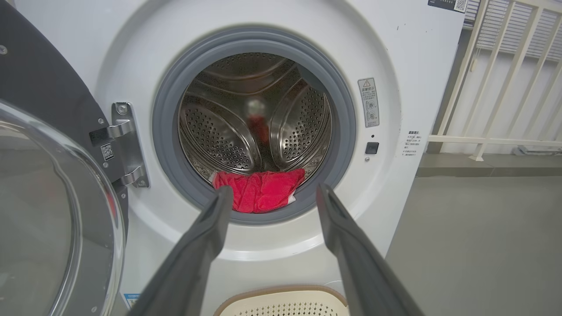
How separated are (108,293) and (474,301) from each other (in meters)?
0.906

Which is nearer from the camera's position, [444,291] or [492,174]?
[444,291]

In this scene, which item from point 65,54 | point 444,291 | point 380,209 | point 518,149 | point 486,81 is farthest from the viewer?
point 518,149

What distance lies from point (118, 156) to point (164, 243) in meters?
0.188

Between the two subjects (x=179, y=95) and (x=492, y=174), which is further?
(x=492, y=174)

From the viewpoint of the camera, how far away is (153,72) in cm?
29.7

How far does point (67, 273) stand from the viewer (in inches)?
8.94

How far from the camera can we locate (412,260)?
765 millimetres

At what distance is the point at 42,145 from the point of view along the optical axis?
0.171 m

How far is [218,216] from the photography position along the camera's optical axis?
8.4 centimetres

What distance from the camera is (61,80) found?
21.0 centimetres

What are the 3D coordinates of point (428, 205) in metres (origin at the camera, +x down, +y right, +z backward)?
(0.186, 0.763, -1.100)

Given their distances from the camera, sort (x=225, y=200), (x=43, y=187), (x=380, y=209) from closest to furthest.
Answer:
(x=225, y=200), (x=43, y=187), (x=380, y=209)

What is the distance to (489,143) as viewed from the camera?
159.9cm

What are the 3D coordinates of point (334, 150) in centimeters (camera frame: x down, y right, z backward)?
(-3.5, 9.9, -40.1)

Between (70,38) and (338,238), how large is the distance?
383 millimetres

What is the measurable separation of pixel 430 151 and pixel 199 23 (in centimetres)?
188.3

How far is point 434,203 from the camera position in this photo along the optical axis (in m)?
1.120

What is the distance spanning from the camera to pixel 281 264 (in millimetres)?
465

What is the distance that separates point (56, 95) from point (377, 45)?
0.397 meters

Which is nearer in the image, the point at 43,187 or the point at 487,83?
the point at 43,187

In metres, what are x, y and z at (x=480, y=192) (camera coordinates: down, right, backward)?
(0.138, 1.194, -1.249)

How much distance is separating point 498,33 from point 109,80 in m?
1.933
